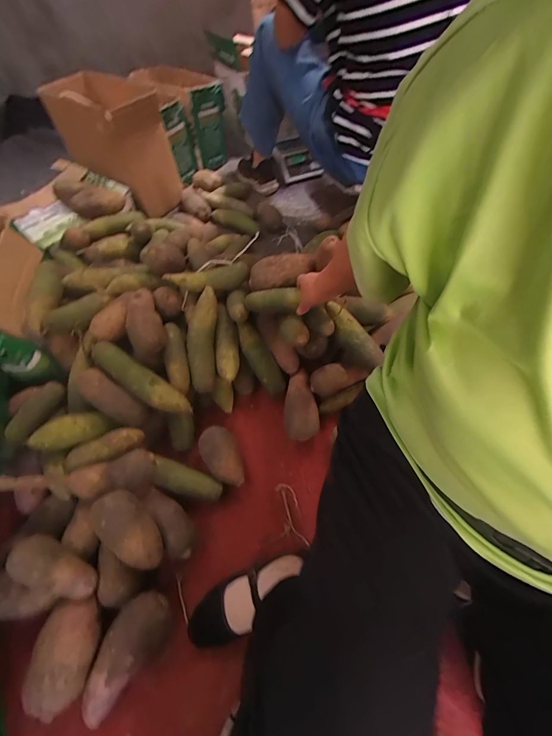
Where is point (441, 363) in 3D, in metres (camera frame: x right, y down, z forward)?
(0.113, -0.003, 0.228)

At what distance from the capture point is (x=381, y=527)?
0.33m

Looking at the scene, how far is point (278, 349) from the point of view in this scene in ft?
2.56

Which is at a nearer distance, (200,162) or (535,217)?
(535,217)

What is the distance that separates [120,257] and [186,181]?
58.9cm

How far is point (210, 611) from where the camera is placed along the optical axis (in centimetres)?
55.7

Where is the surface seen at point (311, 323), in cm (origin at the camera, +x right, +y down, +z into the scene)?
(7.8, -9.5, 73.5)

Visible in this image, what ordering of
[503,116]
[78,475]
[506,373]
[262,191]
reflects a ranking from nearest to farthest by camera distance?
[503,116], [506,373], [78,475], [262,191]

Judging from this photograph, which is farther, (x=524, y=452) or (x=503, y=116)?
(x=524, y=452)

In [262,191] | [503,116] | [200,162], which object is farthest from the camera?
[200,162]

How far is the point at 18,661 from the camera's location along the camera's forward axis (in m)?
0.55

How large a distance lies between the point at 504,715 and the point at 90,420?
2.405ft

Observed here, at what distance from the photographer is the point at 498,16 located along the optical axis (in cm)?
14.8

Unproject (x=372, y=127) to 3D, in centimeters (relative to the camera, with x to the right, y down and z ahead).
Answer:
(24.1, -59.3, 85.2)

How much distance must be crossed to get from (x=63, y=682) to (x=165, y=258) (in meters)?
0.81

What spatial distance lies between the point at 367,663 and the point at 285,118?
56.85 inches

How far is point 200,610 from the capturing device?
556 mm

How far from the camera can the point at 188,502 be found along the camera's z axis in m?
0.69

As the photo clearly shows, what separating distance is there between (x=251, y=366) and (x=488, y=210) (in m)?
0.65

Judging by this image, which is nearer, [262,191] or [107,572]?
[107,572]

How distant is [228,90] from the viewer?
137.1cm

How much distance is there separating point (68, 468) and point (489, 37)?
2.563 feet

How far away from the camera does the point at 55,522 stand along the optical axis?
26.06 inches
